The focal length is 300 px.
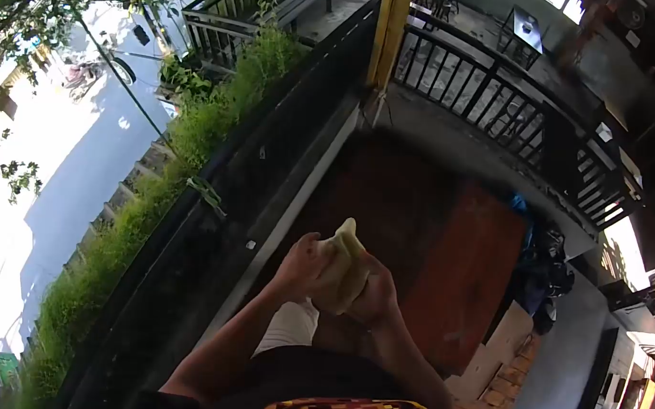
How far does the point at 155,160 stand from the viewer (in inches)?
86.06

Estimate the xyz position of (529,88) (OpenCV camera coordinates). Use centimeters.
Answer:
(209.8, -114.9, 230.6)

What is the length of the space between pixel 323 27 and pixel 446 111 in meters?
2.540

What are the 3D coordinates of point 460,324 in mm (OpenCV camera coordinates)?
(688, 598, 1297)

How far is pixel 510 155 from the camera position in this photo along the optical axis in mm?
1494

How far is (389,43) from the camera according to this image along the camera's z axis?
120.7 cm

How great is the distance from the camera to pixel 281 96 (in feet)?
3.005

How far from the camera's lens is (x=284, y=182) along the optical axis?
1257 millimetres

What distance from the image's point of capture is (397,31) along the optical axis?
1146mm

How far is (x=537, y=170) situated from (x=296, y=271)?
1.838 m

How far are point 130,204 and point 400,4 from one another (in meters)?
1.608

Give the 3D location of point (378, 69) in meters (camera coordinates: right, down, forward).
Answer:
(0.267, -0.663, 1.341)

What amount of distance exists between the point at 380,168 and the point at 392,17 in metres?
0.884

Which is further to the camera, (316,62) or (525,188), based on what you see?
(525,188)

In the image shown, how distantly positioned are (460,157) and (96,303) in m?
1.953

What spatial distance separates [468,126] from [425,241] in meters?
0.706

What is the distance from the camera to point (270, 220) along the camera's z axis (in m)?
1.248

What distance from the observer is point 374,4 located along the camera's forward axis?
1.222 metres

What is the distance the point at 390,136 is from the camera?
1674 mm
